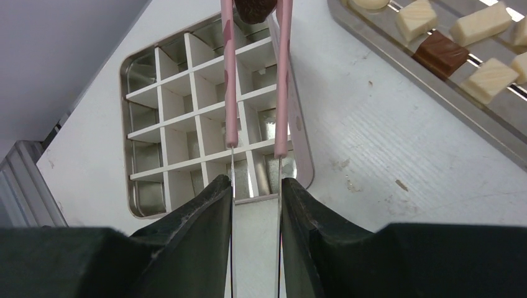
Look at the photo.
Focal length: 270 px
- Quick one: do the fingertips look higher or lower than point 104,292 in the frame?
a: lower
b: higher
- b
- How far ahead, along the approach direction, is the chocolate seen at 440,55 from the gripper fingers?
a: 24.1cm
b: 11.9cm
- b
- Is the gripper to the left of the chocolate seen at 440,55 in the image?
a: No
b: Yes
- b
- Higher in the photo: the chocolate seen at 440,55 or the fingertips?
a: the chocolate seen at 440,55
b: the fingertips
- a
